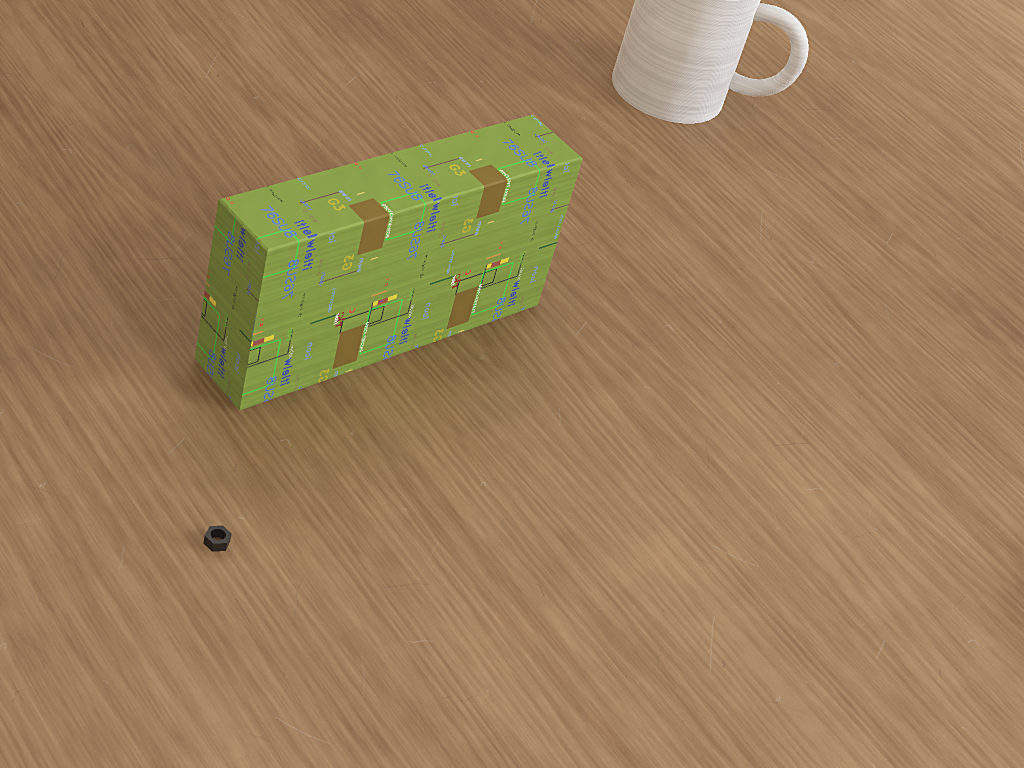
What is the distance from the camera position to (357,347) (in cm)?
82.6

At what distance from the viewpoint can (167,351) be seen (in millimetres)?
818

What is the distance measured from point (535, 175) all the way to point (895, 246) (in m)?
0.277

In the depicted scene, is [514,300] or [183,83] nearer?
[514,300]

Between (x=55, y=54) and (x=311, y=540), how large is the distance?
1.180 feet

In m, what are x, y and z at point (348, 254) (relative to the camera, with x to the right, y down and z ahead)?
(-0.070, -0.055, 0.777)

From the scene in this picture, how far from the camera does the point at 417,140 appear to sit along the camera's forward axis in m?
0.986

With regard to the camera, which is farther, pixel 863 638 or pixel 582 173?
pixel 582 173

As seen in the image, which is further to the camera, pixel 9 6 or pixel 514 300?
pixel 9 6

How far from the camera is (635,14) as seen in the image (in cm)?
104.3

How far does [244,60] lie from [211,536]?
35.8cm

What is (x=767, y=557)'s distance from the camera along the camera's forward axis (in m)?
0.808

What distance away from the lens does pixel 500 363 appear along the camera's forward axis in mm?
864

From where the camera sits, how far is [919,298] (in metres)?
0.983

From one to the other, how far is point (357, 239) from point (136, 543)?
158 millimetres

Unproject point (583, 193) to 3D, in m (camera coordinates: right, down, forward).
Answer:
(0.039, -0.103, 0.985)

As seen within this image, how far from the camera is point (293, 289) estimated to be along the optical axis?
0.769m
